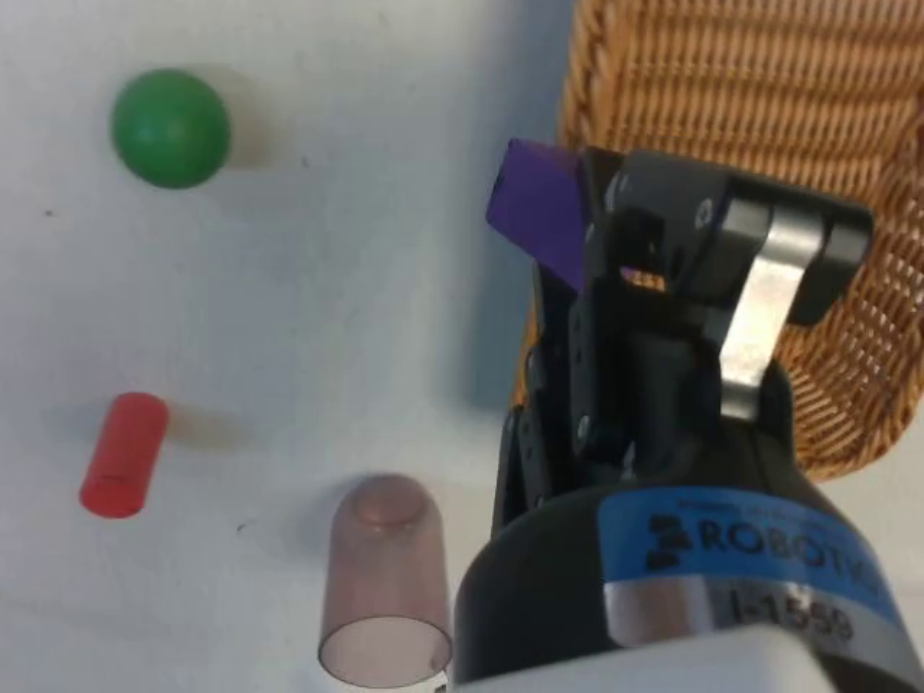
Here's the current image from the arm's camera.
Comparing the green ball and the red cylinder, the smaller distance from the camera belongs to the green ball.
Measured end to end, the red cylinder is approximately 6.5 centimetres.
The segment joining the wicker basket at (800, 93) and the green ball at (171, 126) has a length of 24.4 centimetres.
